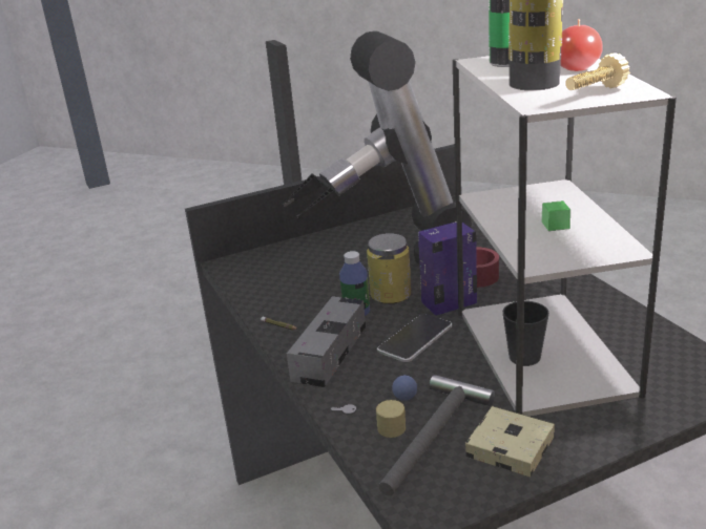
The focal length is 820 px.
sensor-to-box near [445, 268] distance:
160 cm.
the jar near [389, 269] depth estimate:
165 cm.
pixel [593, 309] depth from viewpoint:
162 cm.
